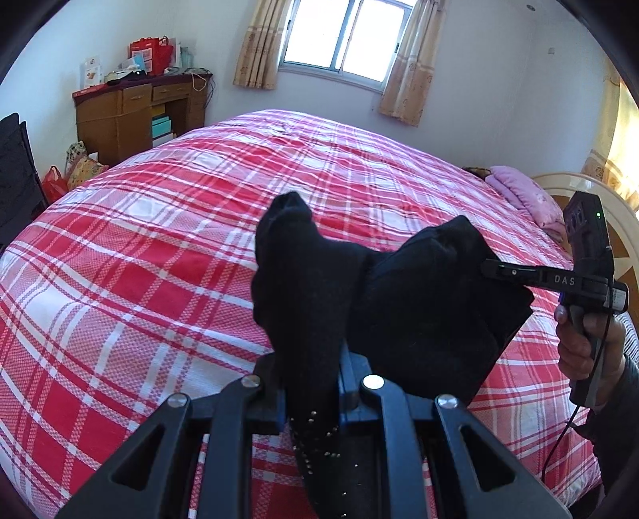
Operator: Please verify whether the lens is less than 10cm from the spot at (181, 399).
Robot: yes
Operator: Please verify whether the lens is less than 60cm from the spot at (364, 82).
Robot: no
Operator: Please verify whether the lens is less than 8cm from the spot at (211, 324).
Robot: no
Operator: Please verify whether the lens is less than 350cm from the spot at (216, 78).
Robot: yes
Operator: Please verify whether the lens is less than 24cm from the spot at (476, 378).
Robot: yes
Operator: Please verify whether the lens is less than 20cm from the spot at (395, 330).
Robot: yes
